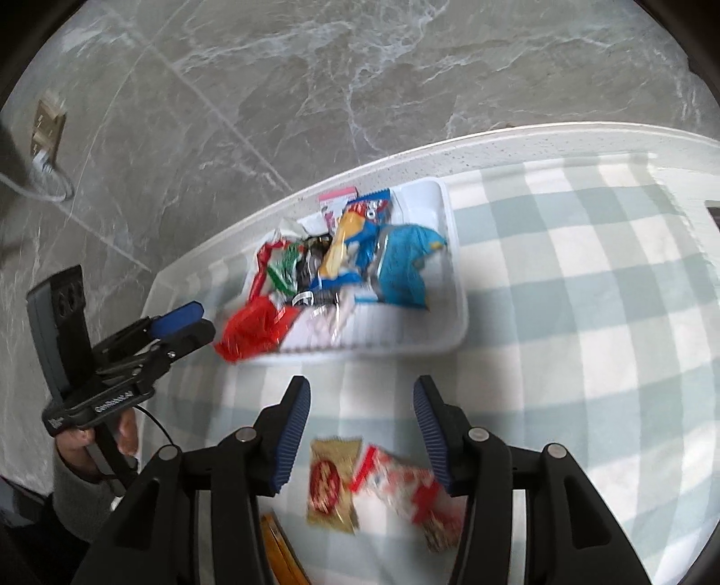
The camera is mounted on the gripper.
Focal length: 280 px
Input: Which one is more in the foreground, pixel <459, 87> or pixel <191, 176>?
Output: Pixel <459, 87>.
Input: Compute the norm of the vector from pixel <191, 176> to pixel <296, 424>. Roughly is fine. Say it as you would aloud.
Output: Thirty-seven centimetres.
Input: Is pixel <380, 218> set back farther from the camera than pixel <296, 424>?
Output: Yes.
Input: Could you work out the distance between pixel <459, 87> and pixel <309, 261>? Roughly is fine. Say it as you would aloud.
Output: Twenty-four centimetres.
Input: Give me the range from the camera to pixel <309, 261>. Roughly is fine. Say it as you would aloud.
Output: Twenty-eight centimetres.
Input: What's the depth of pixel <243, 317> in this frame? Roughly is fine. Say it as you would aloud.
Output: Twenty-seven centimetres.
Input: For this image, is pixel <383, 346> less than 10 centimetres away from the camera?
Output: No.
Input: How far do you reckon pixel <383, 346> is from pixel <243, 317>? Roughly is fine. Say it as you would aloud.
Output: Fifteen centimetres.
